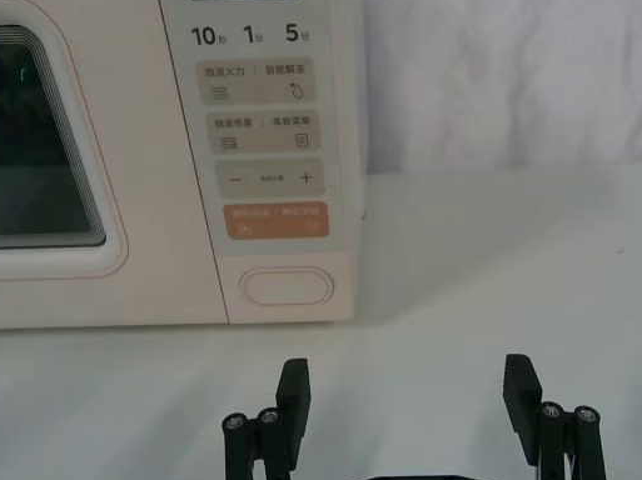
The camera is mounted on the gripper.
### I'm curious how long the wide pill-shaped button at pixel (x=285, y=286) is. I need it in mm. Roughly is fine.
55 mm

